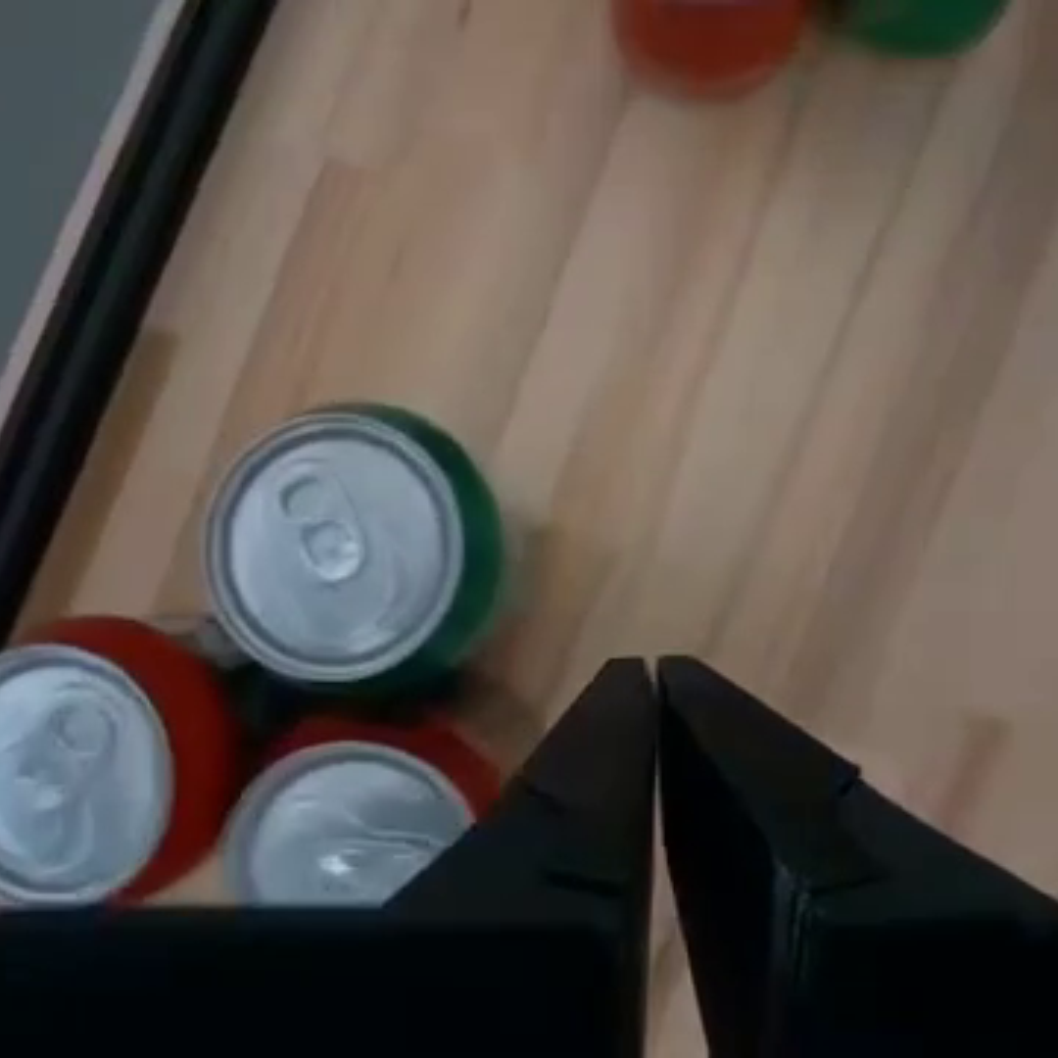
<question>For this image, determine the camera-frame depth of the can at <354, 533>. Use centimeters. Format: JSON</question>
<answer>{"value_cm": 19.1}</answer>
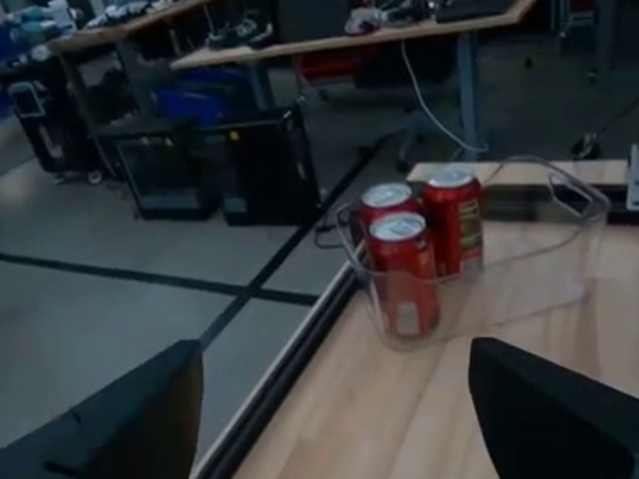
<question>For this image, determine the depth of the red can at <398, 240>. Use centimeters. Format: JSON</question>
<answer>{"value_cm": 52.5}</answer>
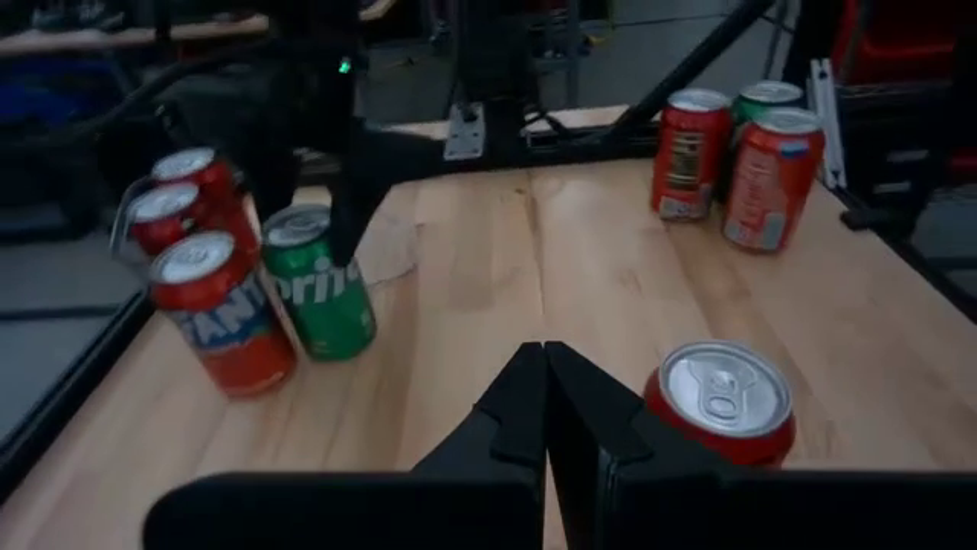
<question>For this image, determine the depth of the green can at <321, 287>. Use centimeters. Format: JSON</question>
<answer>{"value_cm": 37.3}</answer>
